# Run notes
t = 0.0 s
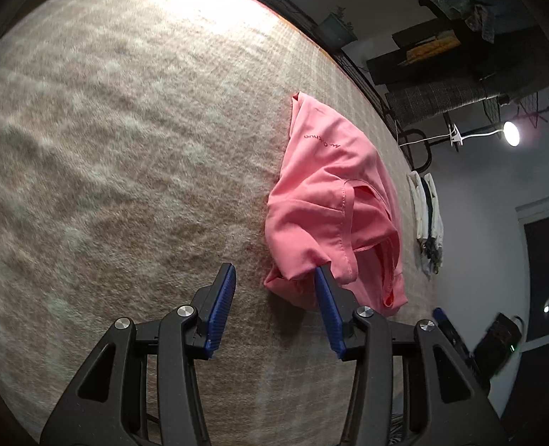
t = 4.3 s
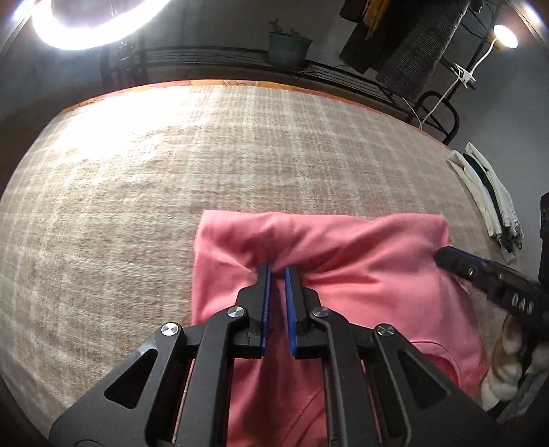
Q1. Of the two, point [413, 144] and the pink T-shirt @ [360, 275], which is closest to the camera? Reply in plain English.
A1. The pink T-shirt @ [360, 275] is closest.

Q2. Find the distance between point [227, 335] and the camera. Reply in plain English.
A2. Looks like 0.066 metres.

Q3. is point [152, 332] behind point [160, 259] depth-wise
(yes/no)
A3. no

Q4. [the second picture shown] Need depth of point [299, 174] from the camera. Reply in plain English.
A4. Maybe 0.189 metres.

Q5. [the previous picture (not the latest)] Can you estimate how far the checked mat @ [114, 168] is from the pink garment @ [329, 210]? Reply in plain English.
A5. I'd say 0.145 metres.

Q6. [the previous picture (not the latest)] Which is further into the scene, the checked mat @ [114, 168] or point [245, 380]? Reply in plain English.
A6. Point [245, 380] sits farther back.

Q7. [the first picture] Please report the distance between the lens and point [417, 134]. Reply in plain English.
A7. 1.129 metres or so.

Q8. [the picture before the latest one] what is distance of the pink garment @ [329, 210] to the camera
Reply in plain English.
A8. Looks like 0.147 metres.

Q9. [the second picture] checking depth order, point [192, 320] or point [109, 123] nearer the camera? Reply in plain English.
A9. Point [192, 320] is nearer the lens.

